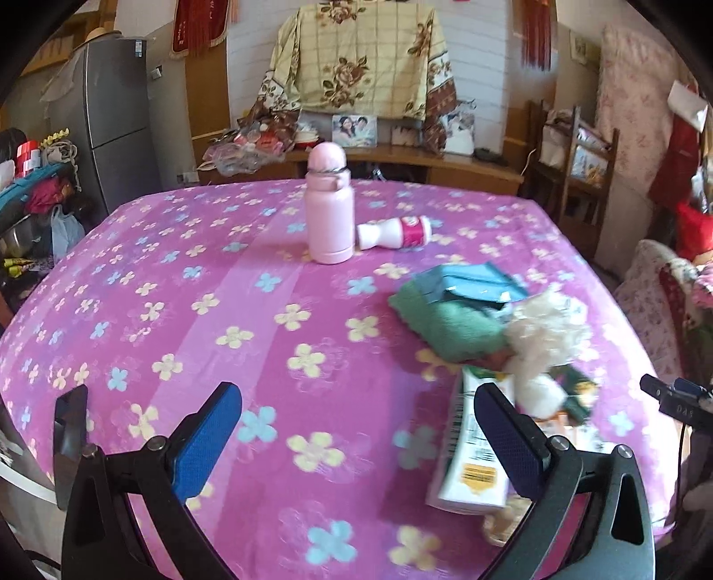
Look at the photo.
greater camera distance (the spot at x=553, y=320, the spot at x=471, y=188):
spot at x=471, y=188
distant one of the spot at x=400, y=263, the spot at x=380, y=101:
spot at x=380, y=101
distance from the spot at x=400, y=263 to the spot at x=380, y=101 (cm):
133
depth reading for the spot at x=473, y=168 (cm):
121
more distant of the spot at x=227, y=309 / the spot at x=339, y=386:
spot at x=227, y=309
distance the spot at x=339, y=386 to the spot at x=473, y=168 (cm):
140
